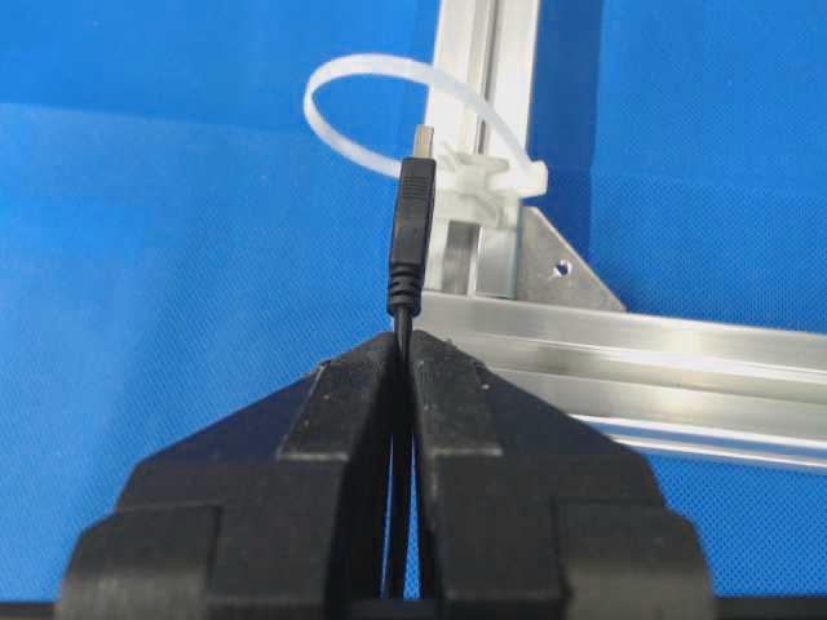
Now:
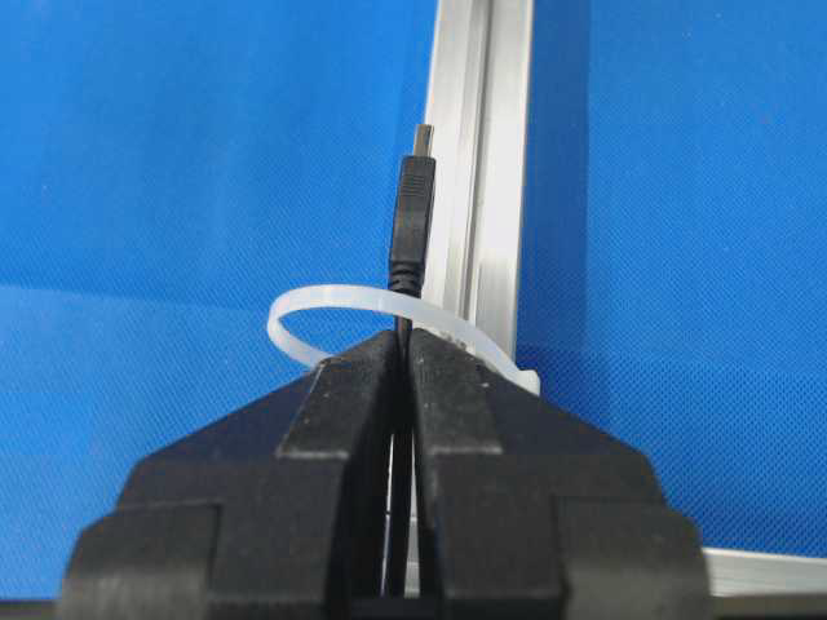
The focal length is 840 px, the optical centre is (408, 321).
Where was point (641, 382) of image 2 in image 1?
[645, 199]
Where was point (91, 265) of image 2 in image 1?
[139, 92]
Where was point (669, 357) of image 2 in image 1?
[672, 177]
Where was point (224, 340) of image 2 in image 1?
[261, 158]
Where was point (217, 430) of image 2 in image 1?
on the gripper
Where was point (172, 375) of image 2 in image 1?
[215, 188]
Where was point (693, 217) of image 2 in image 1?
[700, 54]
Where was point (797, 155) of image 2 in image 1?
out of view
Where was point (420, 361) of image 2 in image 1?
on the gripper
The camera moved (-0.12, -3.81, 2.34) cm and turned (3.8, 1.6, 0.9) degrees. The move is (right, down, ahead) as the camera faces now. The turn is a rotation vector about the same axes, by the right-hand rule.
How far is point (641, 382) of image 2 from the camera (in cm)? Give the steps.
In image 1: (645, 199)
Lens distortion: small
Without the rotation = (645, 199) rotated by (-3.8, -1.6, -0.9) degrees = (617, 253)
Parallax in y = 253 - 382 = -129 px
Pixels from centre = 253 - 321 = -68 px
Depth = (focal length · move down - pixels from centre · move ahead) / parallax = (840 · (-3.81) - (-68) · 2.34) / (-129) = (-3200.4 - (-159.12)) / (-129) = -3041.28 / (-129) = 23.6 cm
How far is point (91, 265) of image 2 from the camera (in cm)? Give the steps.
In image 1: (139, 92)
Lens distortion: small
Without the rotation = (139, 92) rotated by (-3.8, -1.6, -0.9) degrees = (114, 153)
Parallax in y = 153 - 265 = -112 px
Pixels from centre = 153 - 321 = -168 px
Depth = (focal length · move down - pixels from centre · move ahead) / parallax = (840 · (-3.81) - (-168) · 2.34) / (-112) = (-3200.4 - (-393.12)) / (-112) = -2807.28 / (-112) = 25.1 cm
